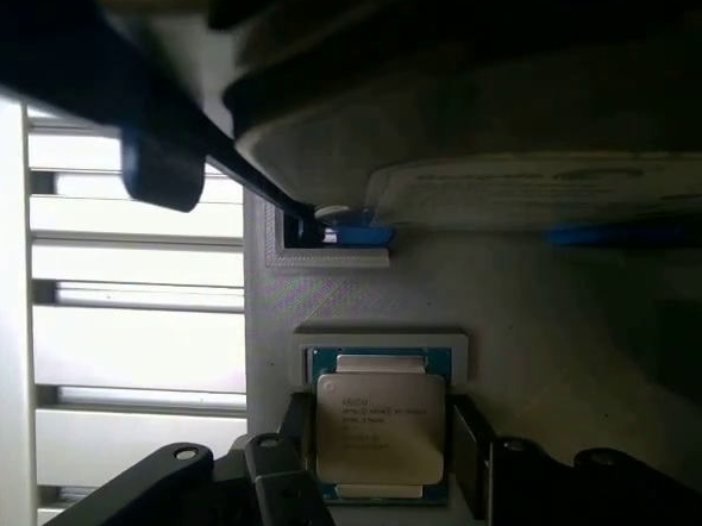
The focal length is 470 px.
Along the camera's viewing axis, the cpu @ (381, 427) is 14.5 centimetres out.
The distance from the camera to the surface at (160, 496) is 8.4 centimetres.
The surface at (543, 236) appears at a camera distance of 16.0 centimetres.
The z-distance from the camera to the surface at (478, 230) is 15.2 centimetres.
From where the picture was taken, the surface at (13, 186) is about 16.7 centimetres away.
